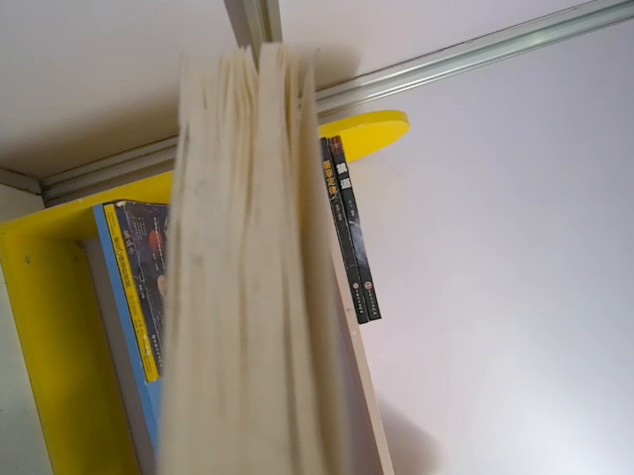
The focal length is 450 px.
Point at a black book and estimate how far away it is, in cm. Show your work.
Pixel: (335, 142)
Endpoints: (334, 137), (374, 319)
Size in the image = sqrt((374 - 334)^2 + (319 - 137)^2) = 186 px
Actual size: about 20.5 cm
Depth = focal length * actual size / size in the image = 450 * 20.5 / 186 = 49.6 cm
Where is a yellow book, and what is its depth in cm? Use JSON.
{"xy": [109, 208], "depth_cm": 54.6}
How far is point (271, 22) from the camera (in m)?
0.40
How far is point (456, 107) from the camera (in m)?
0.69
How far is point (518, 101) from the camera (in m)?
0.68
